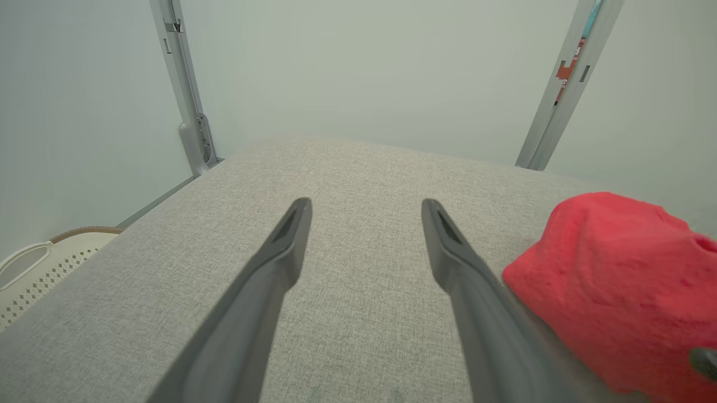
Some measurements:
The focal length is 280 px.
Measured from the camera, point 637,163 is 64.1 cm away.
Of point 556,140 and the garment at 610,280, nearest the camera position is the garment at 610,280.
The depth of point 489,131 is 69.6 cm.
